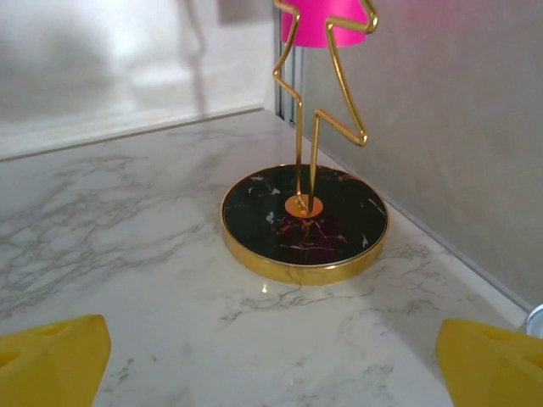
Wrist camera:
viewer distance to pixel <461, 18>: 26.9 centimeters.
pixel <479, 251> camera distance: 31.0 centimeters.
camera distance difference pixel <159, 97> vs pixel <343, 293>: 22.2 centimeters.
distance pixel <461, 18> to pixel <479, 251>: 20.4 centimeters.
